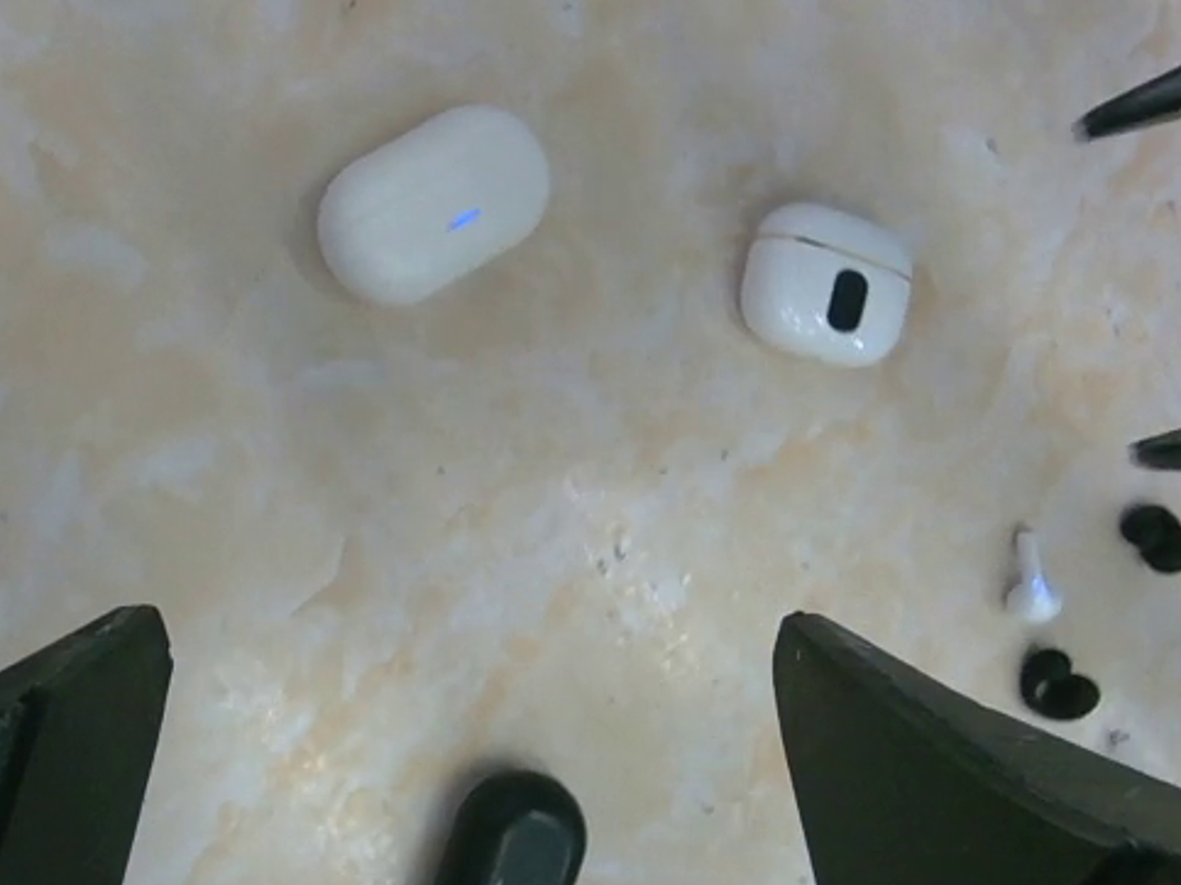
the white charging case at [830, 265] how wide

5 centimeters

